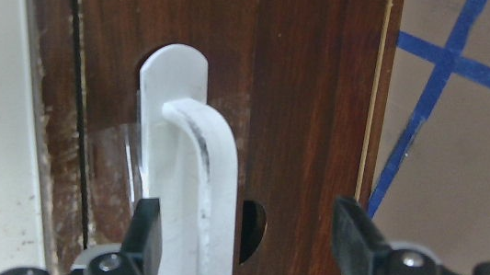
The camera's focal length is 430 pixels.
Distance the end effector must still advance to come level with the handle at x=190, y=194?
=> 23 millimeters
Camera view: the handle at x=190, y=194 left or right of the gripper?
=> left
